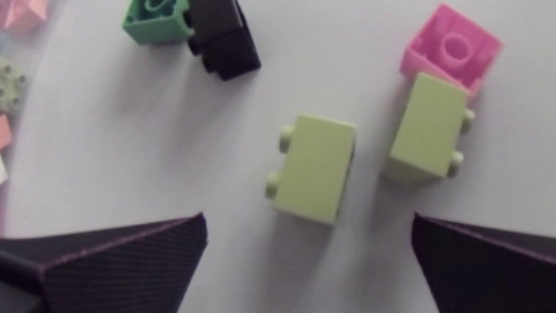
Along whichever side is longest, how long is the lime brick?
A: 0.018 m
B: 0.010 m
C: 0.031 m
C
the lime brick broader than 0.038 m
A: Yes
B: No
B
